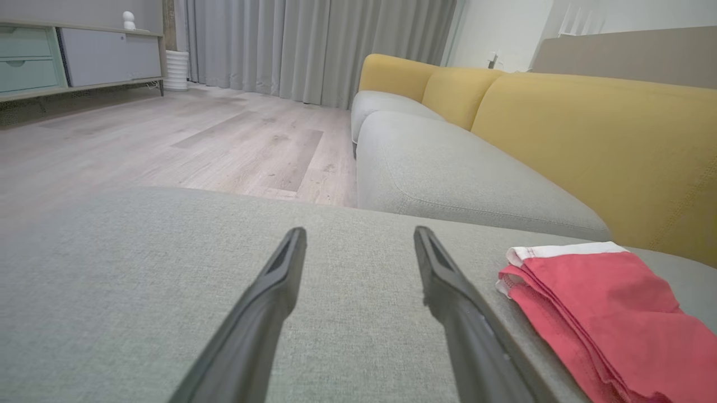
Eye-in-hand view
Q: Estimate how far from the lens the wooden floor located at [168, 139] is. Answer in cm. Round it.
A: In camera coordinates, the wooden floor located at [168, 139] has a depth of 148 centimetres.
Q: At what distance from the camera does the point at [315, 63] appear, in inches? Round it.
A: In this image, the depth of the point at [315, 63] is roughly 124 inches.
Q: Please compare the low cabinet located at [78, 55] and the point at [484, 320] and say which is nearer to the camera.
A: Of the two, the low cabinet located at [78, 55] and the point at [484, 320], the one nearest the camera is the point at [484, 320].
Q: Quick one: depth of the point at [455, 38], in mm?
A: The distance from the camera to the point at [455, 38] is 2819 millimetres.
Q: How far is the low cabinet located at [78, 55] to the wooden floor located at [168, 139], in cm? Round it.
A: Measured in 3D, the distance from the low cabinet located at [78, 55] to the wooden floor located at [168, 139] is 76 centimetres.
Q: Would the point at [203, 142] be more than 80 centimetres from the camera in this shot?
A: Yes
